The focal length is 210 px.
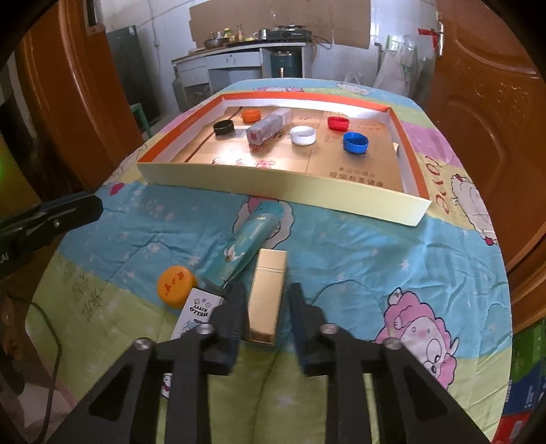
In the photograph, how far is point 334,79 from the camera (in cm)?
149.6

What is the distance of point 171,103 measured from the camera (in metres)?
2.19

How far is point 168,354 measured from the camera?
6.3 cm

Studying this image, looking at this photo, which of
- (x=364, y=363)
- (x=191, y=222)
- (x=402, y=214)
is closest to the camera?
(x=364, y=363)

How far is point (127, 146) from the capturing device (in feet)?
0.92

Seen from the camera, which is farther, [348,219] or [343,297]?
[348,219]

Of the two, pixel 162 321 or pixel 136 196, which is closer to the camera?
pixel 162 321

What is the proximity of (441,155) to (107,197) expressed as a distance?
0.49 metres

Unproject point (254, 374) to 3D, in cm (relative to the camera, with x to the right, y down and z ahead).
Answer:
(-0.9, 8.2, 10.4)

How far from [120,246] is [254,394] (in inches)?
6.92

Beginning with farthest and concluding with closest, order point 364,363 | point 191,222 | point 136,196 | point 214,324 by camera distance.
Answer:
point 136,196 > point 191,222 > point 214,324 > point 364,363

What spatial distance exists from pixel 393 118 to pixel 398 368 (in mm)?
317

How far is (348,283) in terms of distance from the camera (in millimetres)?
132

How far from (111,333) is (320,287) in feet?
0.55

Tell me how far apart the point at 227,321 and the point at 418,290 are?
131 mm

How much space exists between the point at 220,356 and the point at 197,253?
0.10m

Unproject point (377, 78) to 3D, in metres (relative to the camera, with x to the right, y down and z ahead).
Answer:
(0.789, -1.132, 1.073)

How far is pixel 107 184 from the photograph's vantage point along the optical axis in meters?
0.24

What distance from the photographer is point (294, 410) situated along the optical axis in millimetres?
88

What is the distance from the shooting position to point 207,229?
0.564 ft

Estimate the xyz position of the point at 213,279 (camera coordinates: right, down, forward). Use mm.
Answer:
(-37, 30, 133)

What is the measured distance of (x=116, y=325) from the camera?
0.405ft

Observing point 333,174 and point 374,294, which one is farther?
point 333,174
